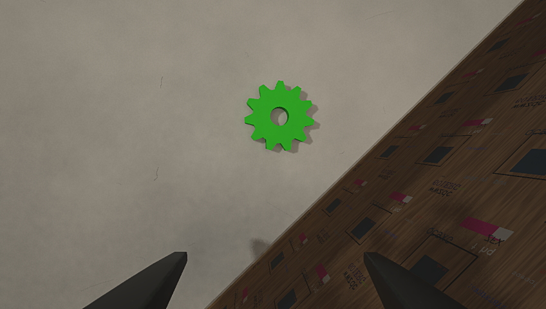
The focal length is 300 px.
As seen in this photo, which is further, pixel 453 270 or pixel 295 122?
pixel 453 270

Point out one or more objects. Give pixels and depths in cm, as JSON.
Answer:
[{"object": "gear", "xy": [284, 103], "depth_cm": 19.3}]

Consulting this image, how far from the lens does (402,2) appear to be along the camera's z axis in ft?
0.68

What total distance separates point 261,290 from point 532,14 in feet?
3.66

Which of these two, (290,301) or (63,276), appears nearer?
(63,276)

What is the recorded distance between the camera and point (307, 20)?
0.20m

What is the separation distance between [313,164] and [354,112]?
4.6cm

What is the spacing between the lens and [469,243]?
1.334 ft

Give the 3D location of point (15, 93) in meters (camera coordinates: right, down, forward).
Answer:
(-0.163, -0.039, 0.190)

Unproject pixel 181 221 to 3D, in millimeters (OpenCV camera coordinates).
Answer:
(-62, 45, 201)

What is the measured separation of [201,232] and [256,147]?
6.8cm

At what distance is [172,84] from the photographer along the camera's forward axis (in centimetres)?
19.7

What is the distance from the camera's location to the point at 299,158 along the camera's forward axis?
20.5 cm

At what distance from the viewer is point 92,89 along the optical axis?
19.3 centimetres

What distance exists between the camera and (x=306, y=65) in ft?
0.67

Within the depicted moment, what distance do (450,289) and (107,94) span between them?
0.43m

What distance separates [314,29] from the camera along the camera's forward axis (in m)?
0.20
